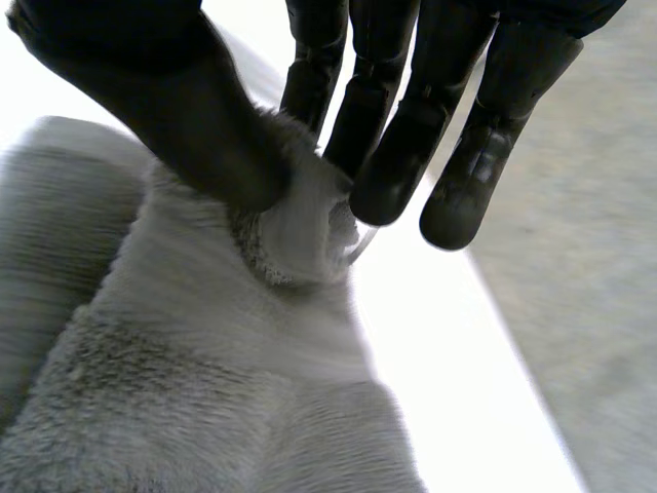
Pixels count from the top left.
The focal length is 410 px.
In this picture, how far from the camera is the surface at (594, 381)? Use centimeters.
54.0cm.
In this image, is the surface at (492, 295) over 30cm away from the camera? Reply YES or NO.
YES.
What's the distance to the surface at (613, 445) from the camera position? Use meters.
0.509m.
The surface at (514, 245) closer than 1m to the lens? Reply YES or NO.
YES.
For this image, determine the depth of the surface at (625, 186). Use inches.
22.8in.
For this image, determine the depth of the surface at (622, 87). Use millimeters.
618mm.
